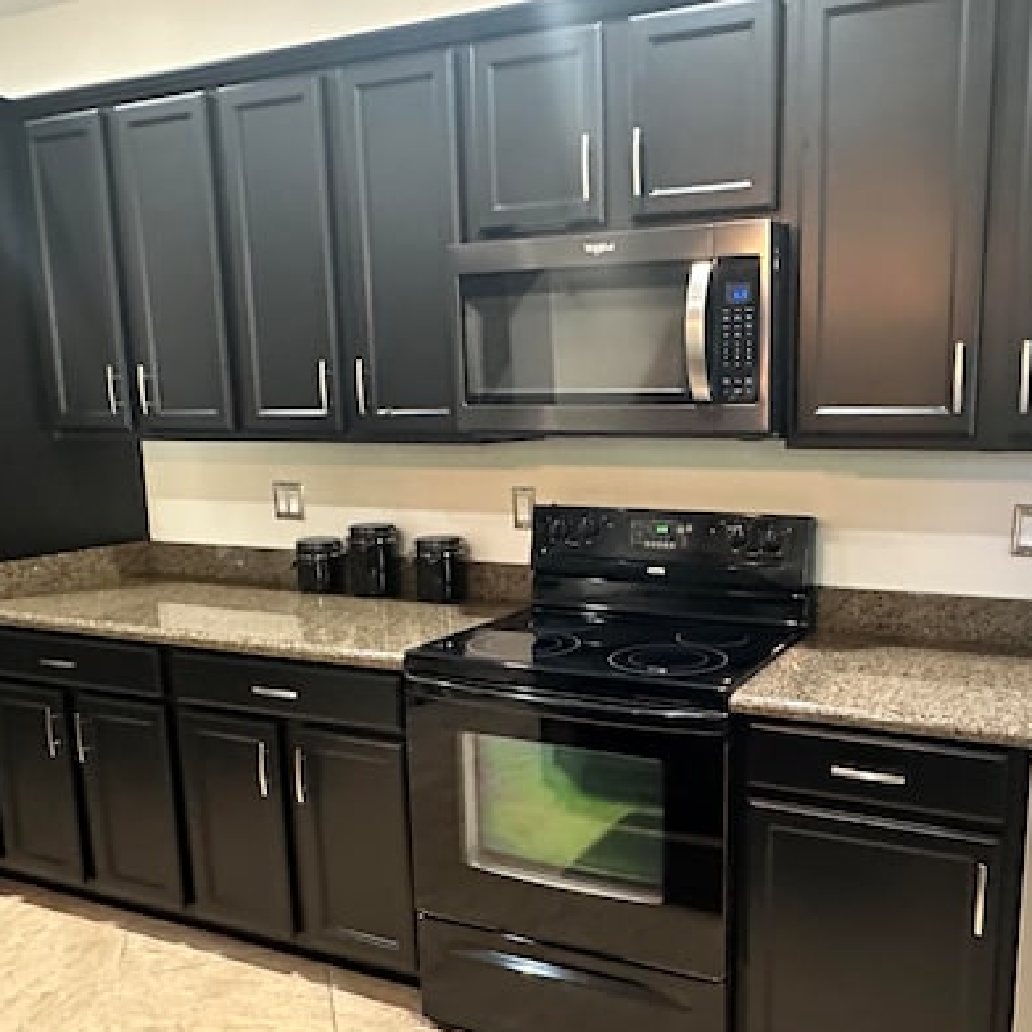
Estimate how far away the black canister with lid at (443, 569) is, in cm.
293.0
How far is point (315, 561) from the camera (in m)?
3.10
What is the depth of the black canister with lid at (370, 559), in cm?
302.7
